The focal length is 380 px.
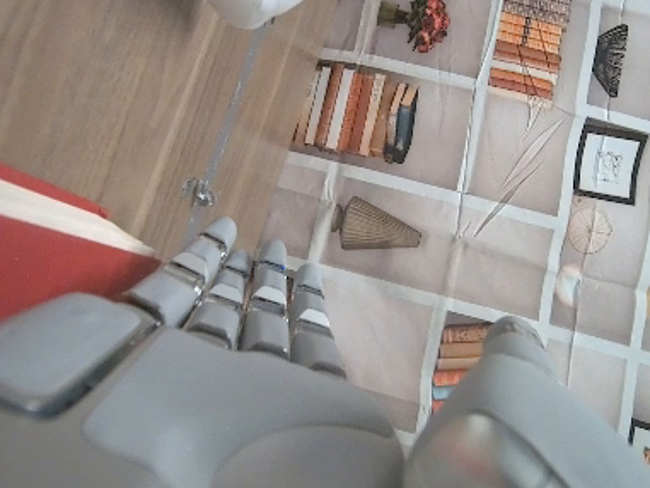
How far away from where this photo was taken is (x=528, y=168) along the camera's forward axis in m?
0.589

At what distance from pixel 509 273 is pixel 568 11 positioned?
400mm

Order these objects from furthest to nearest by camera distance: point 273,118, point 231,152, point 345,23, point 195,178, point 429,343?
point 345,23 → point 429,343 → point 273,118 → point 231,152 → point 195,178

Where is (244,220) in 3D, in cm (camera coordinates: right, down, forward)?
(-9.6, -2.5, 45.2)

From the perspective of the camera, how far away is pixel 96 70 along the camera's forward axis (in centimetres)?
15.7

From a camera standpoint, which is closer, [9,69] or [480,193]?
[9,69]

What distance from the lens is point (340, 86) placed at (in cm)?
60.4

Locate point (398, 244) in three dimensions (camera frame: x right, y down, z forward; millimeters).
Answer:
(110, 2, 572)

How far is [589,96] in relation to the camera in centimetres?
60.4

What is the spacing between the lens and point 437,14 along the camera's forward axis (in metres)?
0.621

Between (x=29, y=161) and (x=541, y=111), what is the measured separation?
2.161 ft

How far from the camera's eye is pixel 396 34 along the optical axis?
0.616m

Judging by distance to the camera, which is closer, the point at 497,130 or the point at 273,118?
the point at 273,118

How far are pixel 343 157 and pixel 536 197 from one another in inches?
11.72

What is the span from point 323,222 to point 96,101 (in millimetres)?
423

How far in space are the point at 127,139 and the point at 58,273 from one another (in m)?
0.094

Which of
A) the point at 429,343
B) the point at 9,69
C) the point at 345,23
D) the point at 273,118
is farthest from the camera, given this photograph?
the point at 345,23

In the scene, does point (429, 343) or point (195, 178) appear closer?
point (195, 178)

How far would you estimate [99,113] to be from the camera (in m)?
0.165

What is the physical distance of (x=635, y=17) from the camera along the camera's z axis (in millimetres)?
621

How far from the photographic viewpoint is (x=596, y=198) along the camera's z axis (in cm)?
58.5

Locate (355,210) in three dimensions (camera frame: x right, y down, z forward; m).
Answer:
(0.046, -0.045, 0.576)

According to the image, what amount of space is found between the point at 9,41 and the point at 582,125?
2.286 feet
